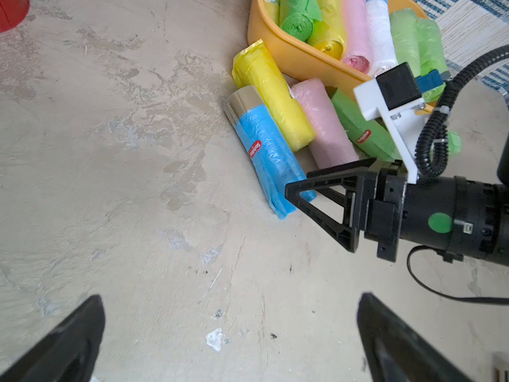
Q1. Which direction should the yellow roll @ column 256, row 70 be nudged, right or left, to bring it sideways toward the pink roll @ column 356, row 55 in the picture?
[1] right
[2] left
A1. 1

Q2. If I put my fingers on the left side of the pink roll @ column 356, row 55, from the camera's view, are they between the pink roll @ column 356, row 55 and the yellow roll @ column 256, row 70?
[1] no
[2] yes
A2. 2

